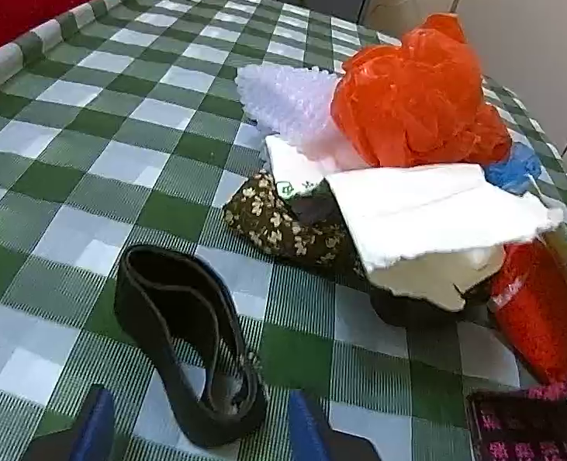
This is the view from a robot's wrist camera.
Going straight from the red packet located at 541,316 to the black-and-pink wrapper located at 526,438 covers 59 mm.
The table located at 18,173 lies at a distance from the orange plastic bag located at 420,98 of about 177 mm.
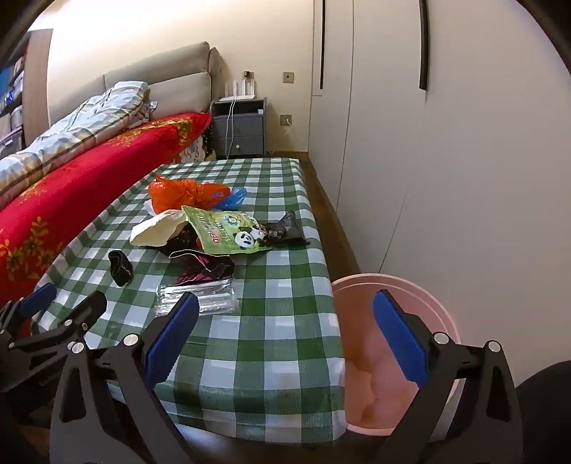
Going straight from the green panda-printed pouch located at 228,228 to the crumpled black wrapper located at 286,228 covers 87 mm.
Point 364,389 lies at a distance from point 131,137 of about 1094 mm.
